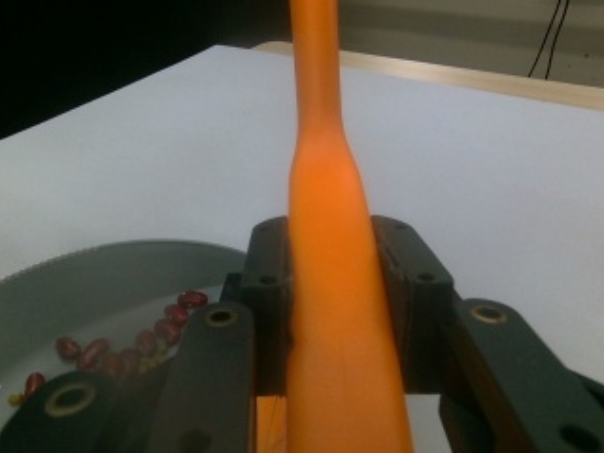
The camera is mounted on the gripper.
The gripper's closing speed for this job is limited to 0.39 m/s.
(1) Next: the spot near (331, 218) or the spot at (50, 212), which is closer to the camera?
Solution: Closer: the spot near (331, 218)
(2) Taking depth into account, what's the distance between the spot at (50, 212) and the spot near (331, 218)?
Solution: Straight line: 0.249 metres.
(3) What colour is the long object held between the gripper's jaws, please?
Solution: Bright orange.
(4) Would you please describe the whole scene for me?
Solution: A dark gripper is holding a long, smooth orange object upright in the middle of the view. To the left is a round grey dish with several shiny, dark red, bean-like items and some smaller yellowish-green ones. Behind them is a pale surface with a wooden edge, and a couple of dark cables hang in the background.
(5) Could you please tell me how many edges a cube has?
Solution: A cube has 12 edges.
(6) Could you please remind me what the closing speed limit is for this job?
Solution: The closing speed is limited to 0.39 m/s.
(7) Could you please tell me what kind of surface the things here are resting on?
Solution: They are on a flat, white tabletop.
(8) At what distance from the camera does the spot at (76, 404) appear?
Solution: 0.055 metres or so.
